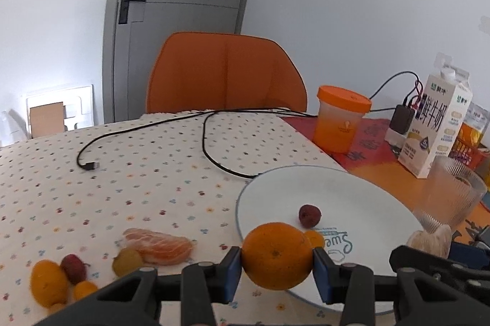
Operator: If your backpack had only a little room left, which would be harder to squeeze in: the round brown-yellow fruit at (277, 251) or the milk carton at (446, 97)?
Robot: the milk carton
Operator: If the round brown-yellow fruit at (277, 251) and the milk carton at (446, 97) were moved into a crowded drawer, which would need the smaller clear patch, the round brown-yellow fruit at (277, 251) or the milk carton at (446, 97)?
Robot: the round brown-yellow fruit
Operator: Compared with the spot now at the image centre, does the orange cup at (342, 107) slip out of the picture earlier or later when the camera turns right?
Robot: later
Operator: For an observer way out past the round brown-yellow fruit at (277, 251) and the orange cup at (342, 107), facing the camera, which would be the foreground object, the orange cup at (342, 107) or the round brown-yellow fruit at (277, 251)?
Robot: the orange cup
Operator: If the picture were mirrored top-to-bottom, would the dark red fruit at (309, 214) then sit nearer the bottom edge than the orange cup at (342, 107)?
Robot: no
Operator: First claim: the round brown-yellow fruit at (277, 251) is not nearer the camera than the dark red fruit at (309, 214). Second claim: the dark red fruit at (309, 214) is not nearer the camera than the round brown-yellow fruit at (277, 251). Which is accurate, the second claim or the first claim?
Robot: the second claim
